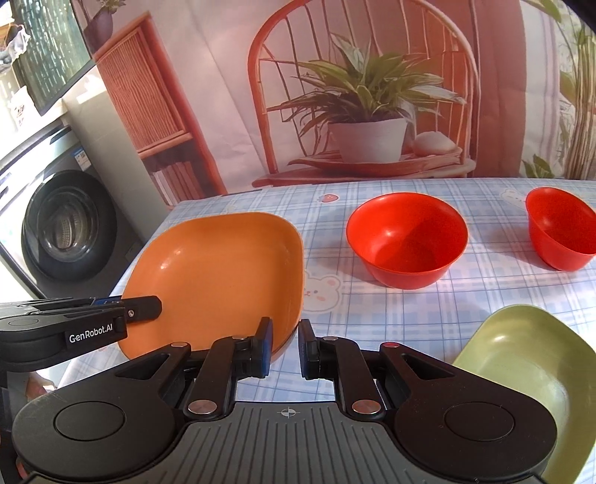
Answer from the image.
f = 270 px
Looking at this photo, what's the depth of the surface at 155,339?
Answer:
Roughly 17.1 centimeters
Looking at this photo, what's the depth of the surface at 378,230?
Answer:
Roughly 28.8 centimeters
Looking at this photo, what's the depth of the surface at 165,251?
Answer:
Roughly 21.8 centimeters
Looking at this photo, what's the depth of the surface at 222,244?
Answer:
Roughly 22.4 centimeters
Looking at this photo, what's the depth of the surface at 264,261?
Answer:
Roughly 20.8 centimeters
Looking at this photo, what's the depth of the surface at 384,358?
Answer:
Roughly 8.2 centimeters
